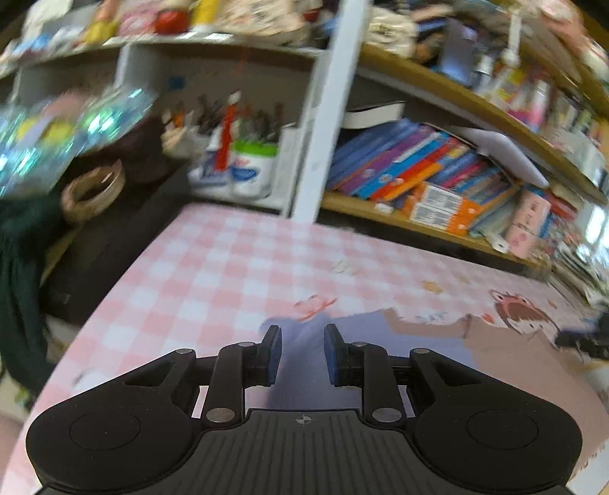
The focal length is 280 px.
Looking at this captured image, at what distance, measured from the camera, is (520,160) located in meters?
0.42

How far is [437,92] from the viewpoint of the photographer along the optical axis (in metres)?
0.46

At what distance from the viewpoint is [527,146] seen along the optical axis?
0.51 meters

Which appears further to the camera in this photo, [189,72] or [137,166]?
[189,72]

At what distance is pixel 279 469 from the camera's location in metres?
0.04

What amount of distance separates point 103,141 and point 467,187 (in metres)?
0.68

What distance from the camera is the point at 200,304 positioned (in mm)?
249

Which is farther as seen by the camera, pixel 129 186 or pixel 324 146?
pixel 324 146

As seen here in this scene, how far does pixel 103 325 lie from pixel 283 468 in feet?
0.72

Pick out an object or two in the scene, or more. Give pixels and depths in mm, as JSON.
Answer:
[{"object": "white post", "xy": [323, 114], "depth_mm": 403}, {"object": "pink checked tablecloth", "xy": [228, 275], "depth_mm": 302}, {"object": "black box", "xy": [99, 244], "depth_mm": 246}, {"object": "woven basket", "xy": [93, 190], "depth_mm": 273}]

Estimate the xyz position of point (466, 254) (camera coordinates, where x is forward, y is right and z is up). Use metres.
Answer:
(0.575, 0.370, 0.021)

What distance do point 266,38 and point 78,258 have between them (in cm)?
41.4

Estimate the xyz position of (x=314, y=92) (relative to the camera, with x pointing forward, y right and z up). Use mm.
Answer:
(424, 16, 293)

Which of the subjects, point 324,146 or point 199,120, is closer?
point 324,146

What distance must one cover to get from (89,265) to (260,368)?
0.803 feet

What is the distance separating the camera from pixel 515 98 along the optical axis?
445mm

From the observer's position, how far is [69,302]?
0.19 m

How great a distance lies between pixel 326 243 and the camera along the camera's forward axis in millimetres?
434
